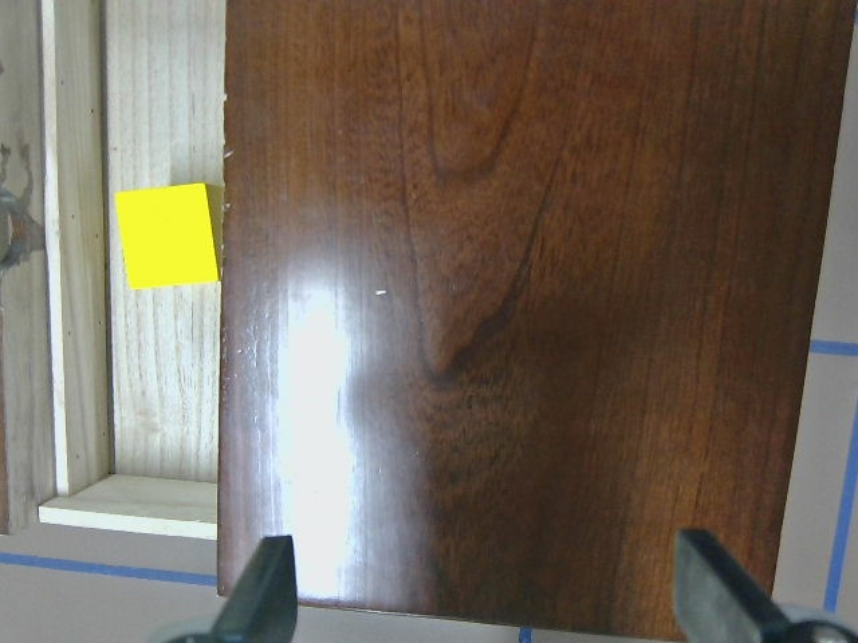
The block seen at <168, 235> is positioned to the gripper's left.
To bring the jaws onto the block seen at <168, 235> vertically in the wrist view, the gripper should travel 8.4 cm up.
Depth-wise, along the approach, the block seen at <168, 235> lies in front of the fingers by 16.6 cm.
